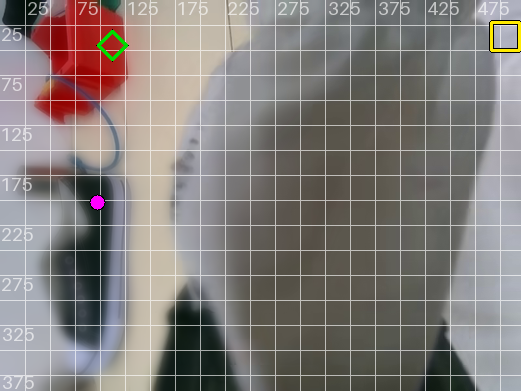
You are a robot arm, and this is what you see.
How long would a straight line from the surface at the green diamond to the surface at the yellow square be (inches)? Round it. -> 18 inches.
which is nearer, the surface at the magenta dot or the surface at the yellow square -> The surface at the yellow square.
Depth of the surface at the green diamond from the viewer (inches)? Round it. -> 17 inches.
